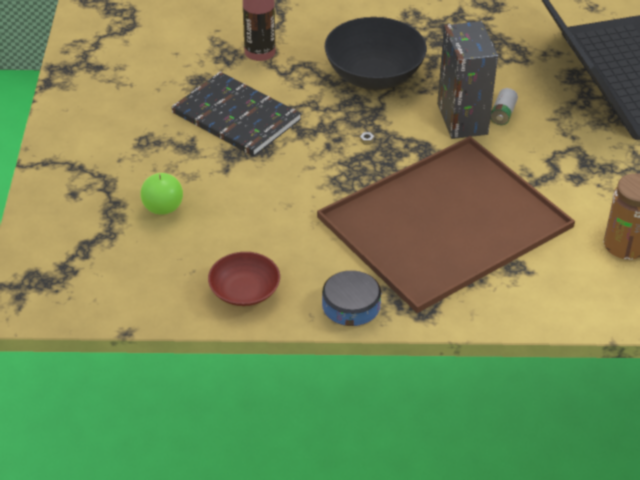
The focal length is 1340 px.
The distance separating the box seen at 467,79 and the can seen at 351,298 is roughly 0.4 m.
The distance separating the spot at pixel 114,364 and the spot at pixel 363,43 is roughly 1.0 m.
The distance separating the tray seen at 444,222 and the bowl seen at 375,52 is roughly 0.4 m.
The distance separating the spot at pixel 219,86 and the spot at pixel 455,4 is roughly 0.5 m.
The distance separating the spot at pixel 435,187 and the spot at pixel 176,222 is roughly 0.4 m.
